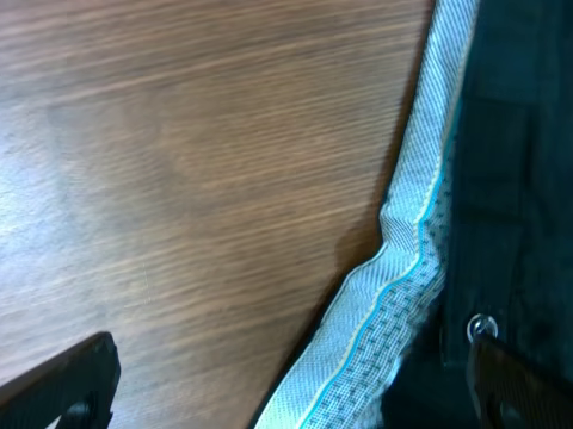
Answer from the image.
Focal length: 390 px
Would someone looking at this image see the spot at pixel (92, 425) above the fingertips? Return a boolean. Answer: false
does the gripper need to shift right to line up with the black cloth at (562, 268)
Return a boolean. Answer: true
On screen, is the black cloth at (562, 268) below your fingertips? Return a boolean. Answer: false
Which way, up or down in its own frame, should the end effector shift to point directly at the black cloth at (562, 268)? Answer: down
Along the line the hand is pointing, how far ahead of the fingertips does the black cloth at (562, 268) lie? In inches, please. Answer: 3.5 inches
